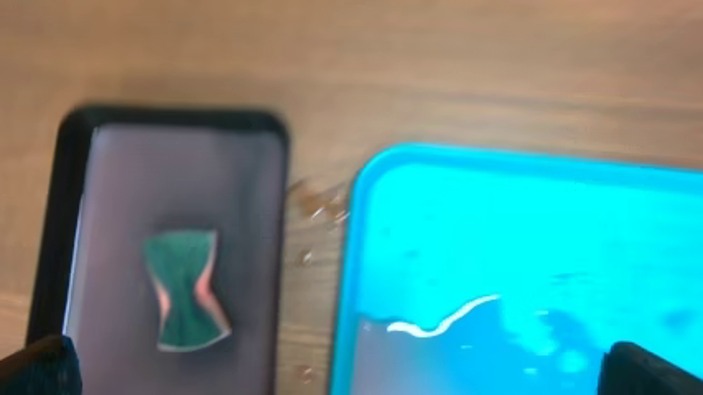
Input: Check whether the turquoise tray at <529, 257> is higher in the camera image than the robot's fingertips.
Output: yes
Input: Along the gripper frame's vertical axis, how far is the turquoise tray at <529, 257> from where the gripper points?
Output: down by 179 millimetres
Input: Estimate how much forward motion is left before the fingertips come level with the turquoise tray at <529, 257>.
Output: around 291 millimetres
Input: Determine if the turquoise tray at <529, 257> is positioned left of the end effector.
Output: no
